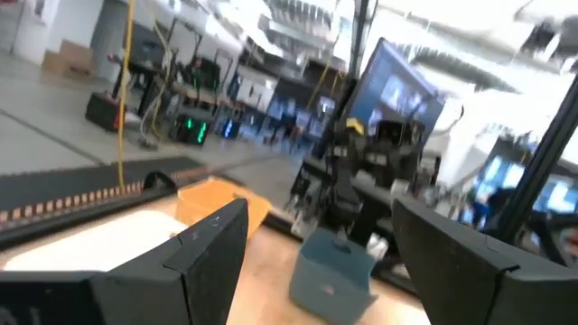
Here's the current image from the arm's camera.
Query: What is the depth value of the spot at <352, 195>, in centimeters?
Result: Roughly 71.0 centimeters from the viewpoint.
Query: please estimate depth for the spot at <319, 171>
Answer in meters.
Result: It's about 1.258 meters away.
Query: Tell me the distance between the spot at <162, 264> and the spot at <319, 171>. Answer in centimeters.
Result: I'd say 120.7 centimeters.
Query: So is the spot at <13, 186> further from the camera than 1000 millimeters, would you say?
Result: yes
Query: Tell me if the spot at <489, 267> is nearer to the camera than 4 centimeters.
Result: no
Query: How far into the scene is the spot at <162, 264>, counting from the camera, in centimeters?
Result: Maybe 6.0 centimeters.
